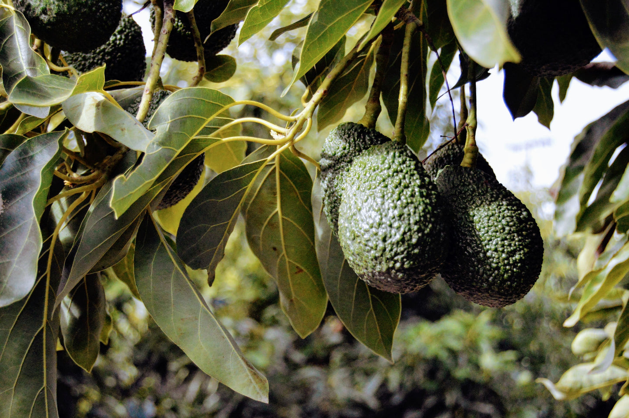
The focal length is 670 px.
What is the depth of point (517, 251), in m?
0.43
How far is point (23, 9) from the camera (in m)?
0.47
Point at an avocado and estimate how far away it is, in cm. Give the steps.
Location: (391, 219)
Endpoints: (378, 145), (405, 292)
Span in the image = sqrt((405 - 378)**2 + (292 - 145)**2) = 149 px
Actual span ~ 9.3 cm
Depth = focal length * actual span / span in the image = 670 * 9.3 / 149 = 41.8 cm
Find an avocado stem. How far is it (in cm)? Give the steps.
Location: (404, 86)
Endpoints: (398, 141), (408, 25)
Span in the image = sqrt((408 - 398)**2 + (141 - 25)**2) = 116 px
Actual span ~ 7.8 cm
Depth = focal length * actual span / span in the image = 670 * 7.8 / 116 = 45.1 cm
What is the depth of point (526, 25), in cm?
39.1
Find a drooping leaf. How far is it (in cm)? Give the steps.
Location: (286, 239)
Endpoints: (264, 148), (307, 335)
Span in the image = sqrt((307 - 264)**2 + (335 - 148)**2) = 192 px
Actual span ~ 15.5 cm
Depth = focal length * actual span / span in the image = 670 * 15.5 / 192 = 54.1 cm
